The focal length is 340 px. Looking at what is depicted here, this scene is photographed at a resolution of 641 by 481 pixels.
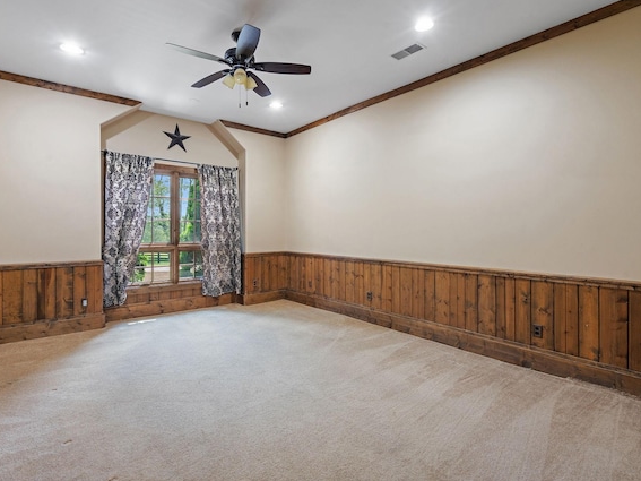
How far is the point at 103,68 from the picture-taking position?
12.5ft

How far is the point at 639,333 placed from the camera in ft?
9.17

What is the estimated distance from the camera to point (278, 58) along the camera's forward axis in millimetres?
3681

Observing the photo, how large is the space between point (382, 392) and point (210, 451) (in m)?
1.40

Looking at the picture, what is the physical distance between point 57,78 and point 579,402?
6.25 meters

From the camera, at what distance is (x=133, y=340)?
406cm

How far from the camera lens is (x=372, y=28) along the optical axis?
3181 mm

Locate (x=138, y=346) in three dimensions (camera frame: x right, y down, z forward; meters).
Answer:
(-2.07, 1.21, 3.83)

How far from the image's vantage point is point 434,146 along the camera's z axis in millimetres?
4152

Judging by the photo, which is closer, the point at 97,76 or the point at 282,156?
the point at 97,76

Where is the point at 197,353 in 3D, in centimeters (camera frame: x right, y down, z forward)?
(-132, 121, 363)

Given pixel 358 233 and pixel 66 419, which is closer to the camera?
pixel 66 419

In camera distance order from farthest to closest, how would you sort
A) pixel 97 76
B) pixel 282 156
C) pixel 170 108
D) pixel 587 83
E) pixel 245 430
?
1. pixel 282 156
2. pixel 170 108
3. pixel 97 76
4. pixel 587 83
5. pixel 245 430

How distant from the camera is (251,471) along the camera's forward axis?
1857 mm

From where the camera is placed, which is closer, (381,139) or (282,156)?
(381,139)

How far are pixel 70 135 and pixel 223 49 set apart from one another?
7.96 feet

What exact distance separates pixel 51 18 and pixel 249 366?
3.60 m

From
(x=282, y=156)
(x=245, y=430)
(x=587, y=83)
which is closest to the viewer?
(x=245, y=430)

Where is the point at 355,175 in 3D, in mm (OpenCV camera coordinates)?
(521, -969, 5180)

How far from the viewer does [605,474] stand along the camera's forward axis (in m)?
1.91

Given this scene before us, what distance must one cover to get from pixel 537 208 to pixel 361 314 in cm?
264

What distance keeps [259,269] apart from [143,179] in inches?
94.0

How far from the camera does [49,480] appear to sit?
5.74ft
